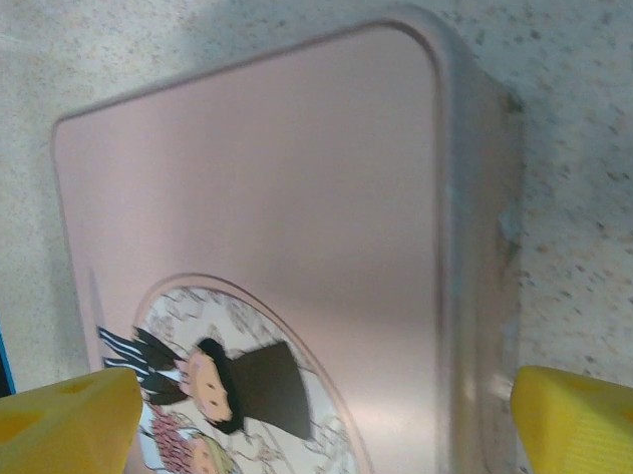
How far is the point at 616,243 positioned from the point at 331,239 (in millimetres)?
101

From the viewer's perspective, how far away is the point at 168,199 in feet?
0.41

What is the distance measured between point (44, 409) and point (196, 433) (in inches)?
3.06

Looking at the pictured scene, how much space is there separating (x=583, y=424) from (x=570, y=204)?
8.8cm

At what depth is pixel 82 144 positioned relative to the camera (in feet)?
0.51

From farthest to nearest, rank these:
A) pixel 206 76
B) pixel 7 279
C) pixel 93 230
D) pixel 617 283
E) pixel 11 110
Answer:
pixel 7 279 > pixel 11 110 > pixel 93 230 > pixel 617 283 > pixel 206 76

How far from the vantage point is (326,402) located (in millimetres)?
101

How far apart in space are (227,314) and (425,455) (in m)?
0.07

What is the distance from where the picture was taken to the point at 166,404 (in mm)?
149

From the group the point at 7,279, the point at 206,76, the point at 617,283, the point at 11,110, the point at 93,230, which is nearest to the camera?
the point at 206,76

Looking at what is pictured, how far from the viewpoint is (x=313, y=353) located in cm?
10.1

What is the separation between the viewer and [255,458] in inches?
4.77

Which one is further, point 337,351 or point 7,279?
point 7,279

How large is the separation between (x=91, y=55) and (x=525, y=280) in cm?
33.6

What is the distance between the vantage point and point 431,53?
0.07m

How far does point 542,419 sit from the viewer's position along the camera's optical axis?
81 mm

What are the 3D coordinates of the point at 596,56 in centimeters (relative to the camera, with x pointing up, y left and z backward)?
(5.7, -8.9, -12.3)

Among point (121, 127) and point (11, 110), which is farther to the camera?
point (11, 110)

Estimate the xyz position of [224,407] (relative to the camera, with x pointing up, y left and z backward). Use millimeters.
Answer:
(-55, 30, -127)

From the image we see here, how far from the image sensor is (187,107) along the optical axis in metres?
0.12

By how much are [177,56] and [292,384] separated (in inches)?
8.64

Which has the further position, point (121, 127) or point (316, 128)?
point (121, 127)

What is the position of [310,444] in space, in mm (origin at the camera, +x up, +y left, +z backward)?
(-57, 2, -106)
